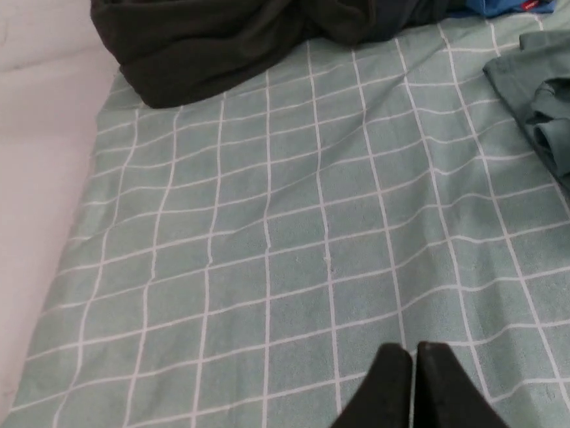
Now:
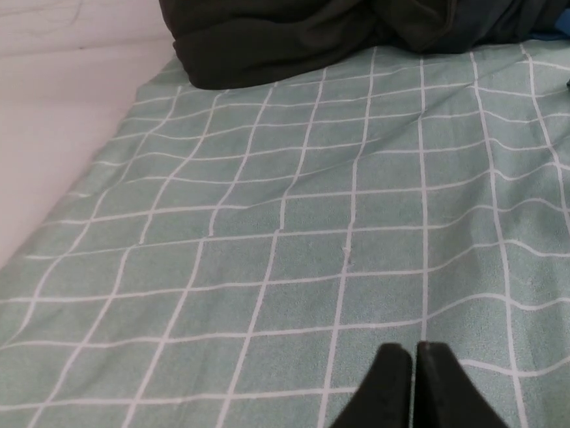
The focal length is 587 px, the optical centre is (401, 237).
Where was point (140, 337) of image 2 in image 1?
[180, 362]
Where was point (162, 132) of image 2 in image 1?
[135, 162]
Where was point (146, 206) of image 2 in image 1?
[148, 243]
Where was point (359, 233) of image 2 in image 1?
[334, 242]
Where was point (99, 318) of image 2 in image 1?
[141, 350]
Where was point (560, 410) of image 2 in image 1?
[505, 367]
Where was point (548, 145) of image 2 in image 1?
[473, 135]
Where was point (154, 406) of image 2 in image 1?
[209, 414]
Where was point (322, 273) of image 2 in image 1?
[312, 282]
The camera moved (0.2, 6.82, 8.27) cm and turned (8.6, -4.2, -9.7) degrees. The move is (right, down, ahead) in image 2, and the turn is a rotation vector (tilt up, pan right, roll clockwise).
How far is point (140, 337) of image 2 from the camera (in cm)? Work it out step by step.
In image 1: (180, 362)
Lens distortion: small
Corrected for the turn = (180, 362) rotated by (-8.6, 4.2, 9.7) degrees = (195, 416)
Shift in y = 416 − 337 = 79 px
Pixels from centre = 416 − 237 = 179 px
Depth = (focal length × move down − pixels from centre × move ahead) ÷ shift = (587 × 6.82 − 179 × 8.27) ÷ 79 = (4003.34 − 1480.33) ÷ 79 = 2523.01 ÷ 79 = 31.9 cm
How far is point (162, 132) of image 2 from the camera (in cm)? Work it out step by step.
In image 1: (135, 162)
Lens distortion: small
Corrected for the turn = (135, 162) rotated by (-8.6, 4.2, 9.7) degrees = (196, 213)
Shift in y = 213 − 132 = 81 px
Pixels from centre = 213 − 237 = -24 px
Depth = (focal length × move down − pixels from centre × move ahead) ÷ shift = (587 × 6.82 − (-24) × 8.27) ÷ 81 = (4003.34 − (-198.48)) ÷ 81 = 4201.82 ÷ 81 = 51.9 cm
